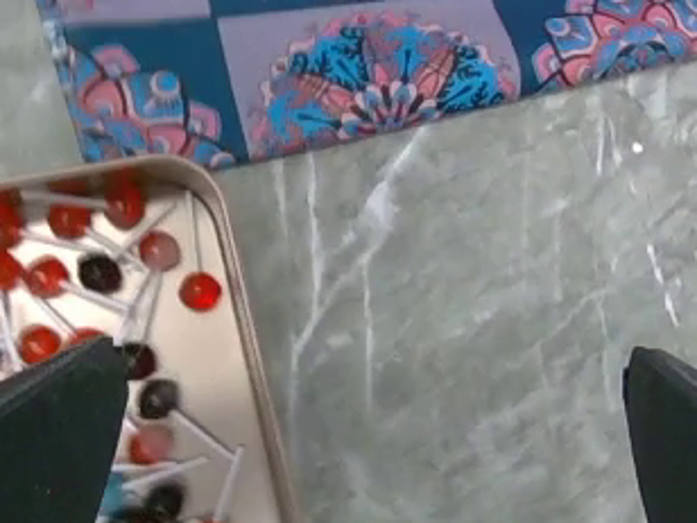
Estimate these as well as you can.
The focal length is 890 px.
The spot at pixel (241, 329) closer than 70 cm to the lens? Yes
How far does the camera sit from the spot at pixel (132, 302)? About 32.4 cm
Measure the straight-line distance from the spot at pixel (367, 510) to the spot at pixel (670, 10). About 24.8 cm
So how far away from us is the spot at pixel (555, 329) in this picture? About 36.5 cm
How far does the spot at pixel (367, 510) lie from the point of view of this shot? About 34.0 cm
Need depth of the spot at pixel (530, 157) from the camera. About 37.1 cm
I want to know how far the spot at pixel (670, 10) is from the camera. About 37.9 cm
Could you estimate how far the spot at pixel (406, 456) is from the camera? About 34.5 cm
